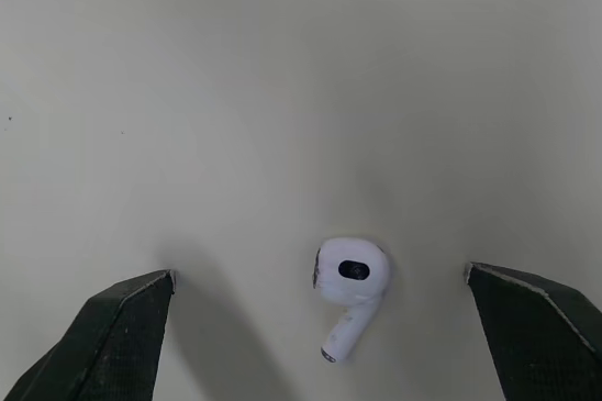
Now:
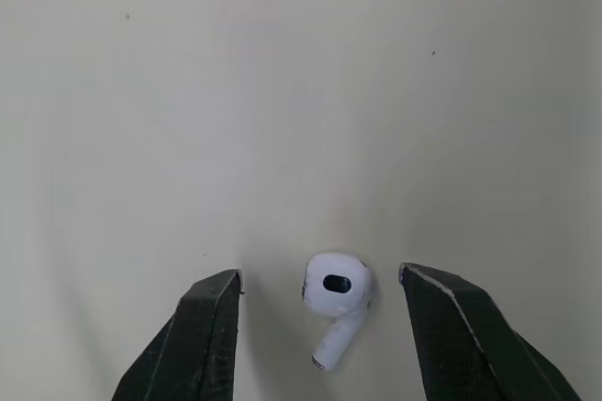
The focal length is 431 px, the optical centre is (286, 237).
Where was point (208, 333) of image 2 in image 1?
on the gripper
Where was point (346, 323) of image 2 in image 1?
moved
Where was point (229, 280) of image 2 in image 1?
on the gripper
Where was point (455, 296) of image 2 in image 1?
on the gripper
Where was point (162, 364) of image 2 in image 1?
on the gripper
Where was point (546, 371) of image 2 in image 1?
on the gripper
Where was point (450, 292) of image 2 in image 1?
on the gripper
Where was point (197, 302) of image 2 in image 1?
on the gripper
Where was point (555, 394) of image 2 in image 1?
on the gripper
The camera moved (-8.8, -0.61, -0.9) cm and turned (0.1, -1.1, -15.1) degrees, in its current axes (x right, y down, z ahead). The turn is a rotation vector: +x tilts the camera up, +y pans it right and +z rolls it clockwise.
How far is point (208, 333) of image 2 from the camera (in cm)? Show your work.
Match in image 1: it moves with the camera, so can't triangulate
Depth ≈ 7.1 cm
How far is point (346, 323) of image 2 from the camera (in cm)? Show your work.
Match in image 1: it moved, so can't triangulate
Depth ≈ 10.2 cm
